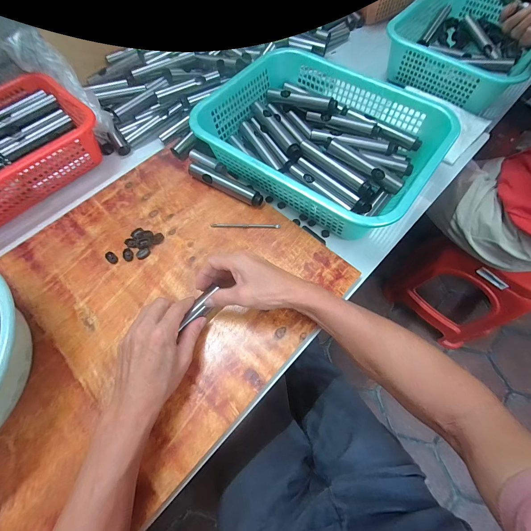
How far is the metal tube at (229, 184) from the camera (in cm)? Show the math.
Edges: (188, 167), (262, 203)
Real span ~ 14.8 cm
Span in the image = sqrt((262 - 188)**2 + (203 - 167)**2) = 82 px
Focal length ~ 270 px
Distance = focal length * real span / span in the image = 270 * 14.8 / 82 = 48.7 cm
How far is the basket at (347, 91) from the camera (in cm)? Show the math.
Edges: (229, 80), (422, 190)
Real span ~ 39.9 cm
Span in the image = sqrt((422 - 229)**2 + (190 - 80)**2) = 222 px
Distance = focal length * real span / span in the image = 270 * 39.9 / 222 = 48.5 cm
